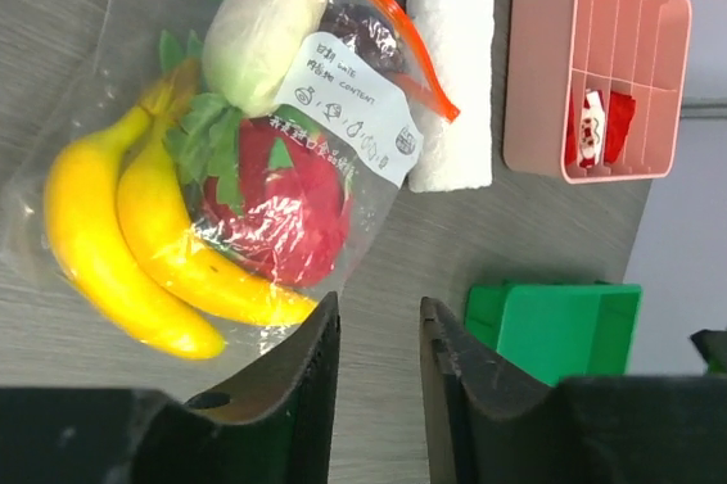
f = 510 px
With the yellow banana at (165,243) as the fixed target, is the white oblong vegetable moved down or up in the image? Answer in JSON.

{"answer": "down"}

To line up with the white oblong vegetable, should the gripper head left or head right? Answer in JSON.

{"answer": "left"}

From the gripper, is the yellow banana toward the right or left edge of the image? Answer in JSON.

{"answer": "left"}

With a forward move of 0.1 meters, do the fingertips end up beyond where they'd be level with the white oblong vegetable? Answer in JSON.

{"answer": false}

